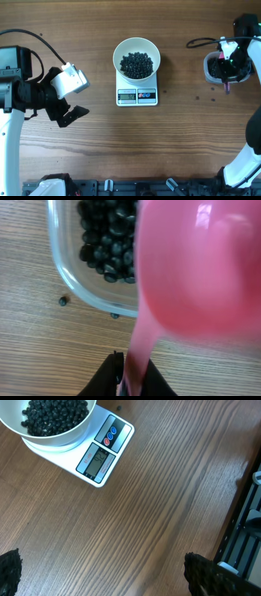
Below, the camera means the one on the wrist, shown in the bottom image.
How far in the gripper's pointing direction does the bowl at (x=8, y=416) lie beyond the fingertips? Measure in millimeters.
249 mm
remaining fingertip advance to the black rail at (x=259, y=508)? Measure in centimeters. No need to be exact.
23 cm
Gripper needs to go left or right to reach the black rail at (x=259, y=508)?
right
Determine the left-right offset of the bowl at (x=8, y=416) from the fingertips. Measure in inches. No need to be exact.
6 in to the left
